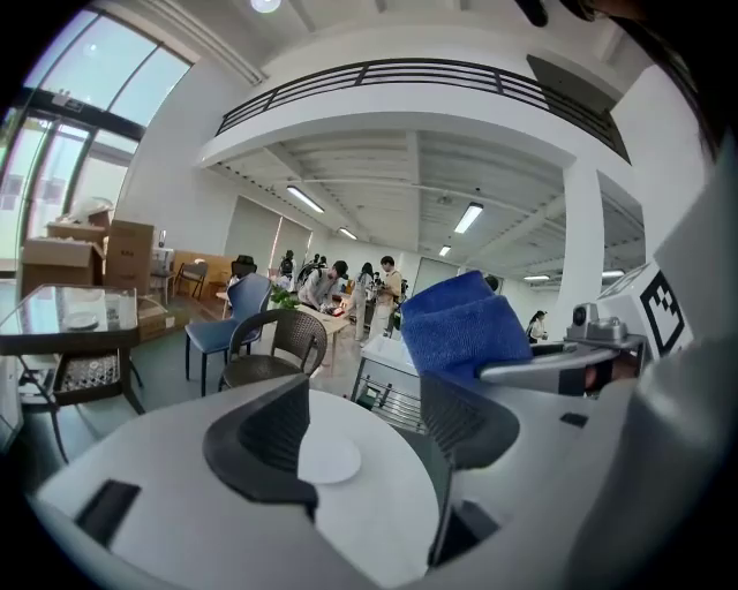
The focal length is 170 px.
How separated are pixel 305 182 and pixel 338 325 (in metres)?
2.692

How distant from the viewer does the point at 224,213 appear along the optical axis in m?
3.058

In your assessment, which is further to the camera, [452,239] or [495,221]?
[452,239]

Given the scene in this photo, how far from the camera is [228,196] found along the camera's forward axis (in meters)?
3.004

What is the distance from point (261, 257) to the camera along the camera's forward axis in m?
4.531

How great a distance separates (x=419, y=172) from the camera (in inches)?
72.30

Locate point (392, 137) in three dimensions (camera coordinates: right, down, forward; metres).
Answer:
(0.290, -1.723, 1.554)

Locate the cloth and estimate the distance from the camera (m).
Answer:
(468, 323), 0.121 m

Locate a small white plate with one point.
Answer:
(328,461)

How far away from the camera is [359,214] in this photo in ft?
14.833

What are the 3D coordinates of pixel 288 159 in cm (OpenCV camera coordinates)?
(-118.9, -202.6, 215.1)

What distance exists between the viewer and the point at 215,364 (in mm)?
1453

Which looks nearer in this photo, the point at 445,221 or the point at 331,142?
the point at 331,142

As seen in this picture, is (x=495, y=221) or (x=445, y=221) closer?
(x=495, y=221)

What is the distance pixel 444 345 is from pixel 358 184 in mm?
3392

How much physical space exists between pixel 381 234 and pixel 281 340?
4.572 meters

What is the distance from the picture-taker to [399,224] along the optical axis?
4439 millimetres

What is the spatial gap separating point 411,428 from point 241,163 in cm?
472.1

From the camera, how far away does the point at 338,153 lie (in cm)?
205.4
